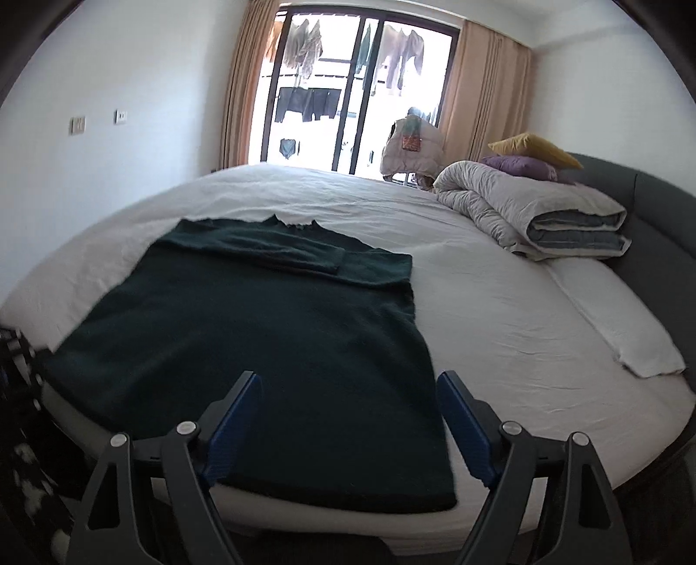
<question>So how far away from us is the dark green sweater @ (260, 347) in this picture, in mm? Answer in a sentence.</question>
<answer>From the viewpoint of this photo, the dark green sweater @ (260, 347) is 274 mm away.</answer>
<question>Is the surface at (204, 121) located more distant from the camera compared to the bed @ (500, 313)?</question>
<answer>yes</answer>
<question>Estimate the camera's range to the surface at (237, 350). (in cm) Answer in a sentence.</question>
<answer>The depth of the surface at (237, 350) is 26.2 cm.</answer>
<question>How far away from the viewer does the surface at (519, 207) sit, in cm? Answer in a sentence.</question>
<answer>Measured from the camera, the surface at (519, 207) is 76.2 cm away.</answer>
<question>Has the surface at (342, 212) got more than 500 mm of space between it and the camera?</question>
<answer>yes</answer>
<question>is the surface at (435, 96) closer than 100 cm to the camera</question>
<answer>no</answer>
